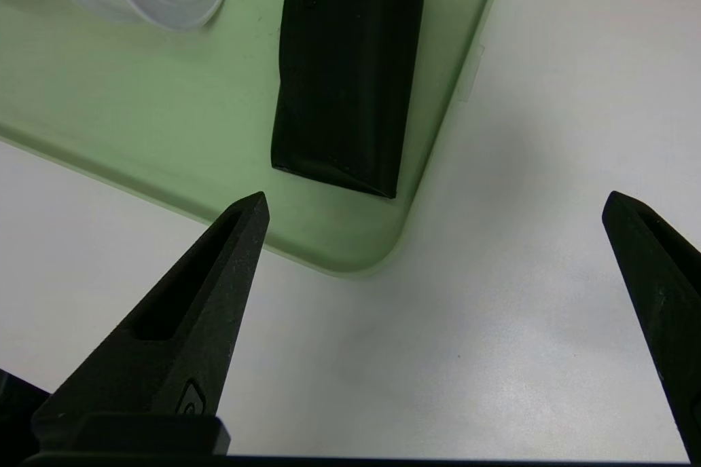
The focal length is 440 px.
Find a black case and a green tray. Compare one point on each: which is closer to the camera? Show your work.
Black case: pixel (352, 17), depth ≈ 19.9 cm
Green tray: pixel (134, 101), depth ≈ 26.1 cm
Comparison: 19.9 < 26.1
Closer to the camera: black case
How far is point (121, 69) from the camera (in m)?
0.26
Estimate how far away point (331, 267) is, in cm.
24.4
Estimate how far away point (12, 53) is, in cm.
27.3
